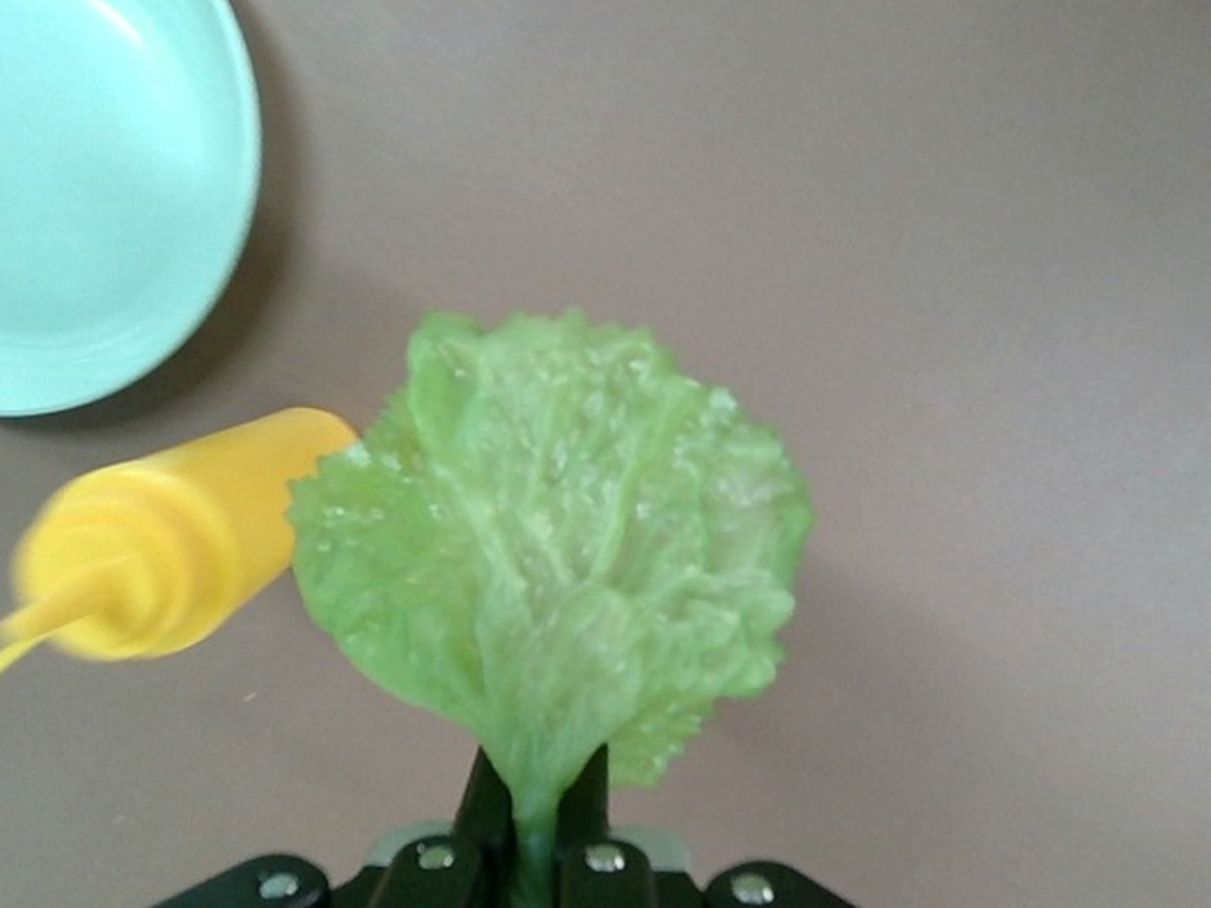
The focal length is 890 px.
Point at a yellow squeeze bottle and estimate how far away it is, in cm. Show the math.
Location: (138, 558)
Opposite edges: (63, 489), (138, 657)
Size in pixels = sqrt((138 - 63)^2 + (657 - 489)^2) = 184 px
True size: about 4.2 cm
Distance from the camera = focal length * true size / size in pixels = 890 * 4.2 / 184 = 20.3 cm
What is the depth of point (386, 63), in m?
0.319
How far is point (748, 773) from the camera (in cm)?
35.9
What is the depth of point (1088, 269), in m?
0.323
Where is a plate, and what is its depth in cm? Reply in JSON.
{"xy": [63, 106], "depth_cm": 31.9}
